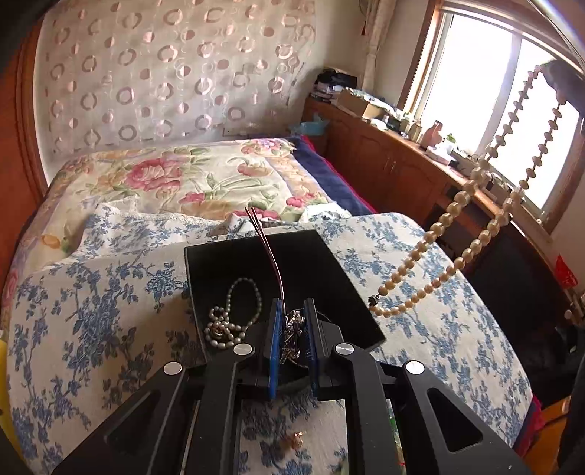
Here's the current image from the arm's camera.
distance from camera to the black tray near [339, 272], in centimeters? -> 20.0 cm
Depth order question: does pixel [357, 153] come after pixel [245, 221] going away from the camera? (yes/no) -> yes
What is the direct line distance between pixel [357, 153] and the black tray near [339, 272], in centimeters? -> 157.4 cm
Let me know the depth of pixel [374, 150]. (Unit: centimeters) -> 142.4 cm
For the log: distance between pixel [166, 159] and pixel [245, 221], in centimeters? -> 65.4 cm
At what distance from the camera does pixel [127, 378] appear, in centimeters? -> 12.7 cm
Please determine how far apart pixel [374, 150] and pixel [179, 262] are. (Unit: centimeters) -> 151.7 cm
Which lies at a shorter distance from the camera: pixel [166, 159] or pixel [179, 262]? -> pixel [179, 262]
